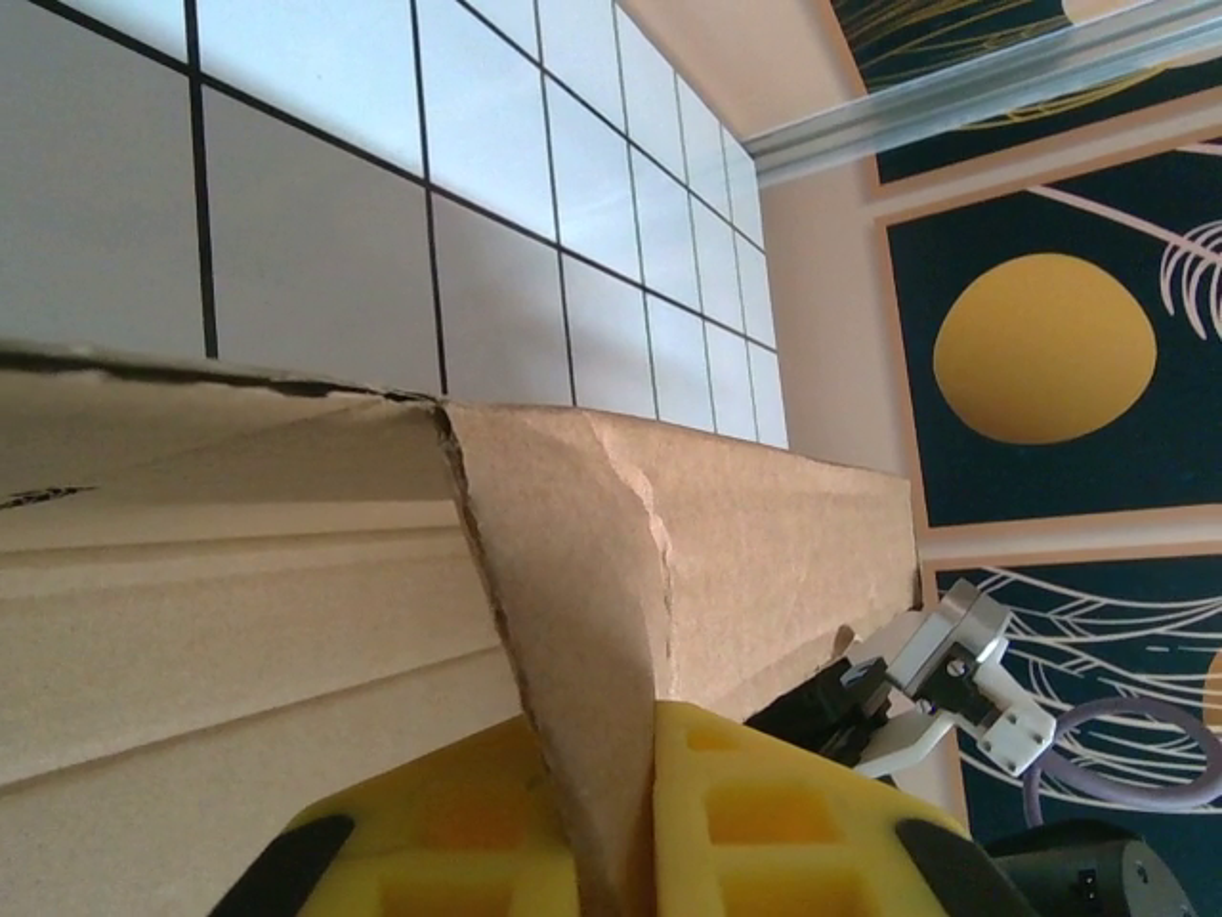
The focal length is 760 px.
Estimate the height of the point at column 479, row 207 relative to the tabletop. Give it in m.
0.000m
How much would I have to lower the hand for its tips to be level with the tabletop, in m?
0.151m
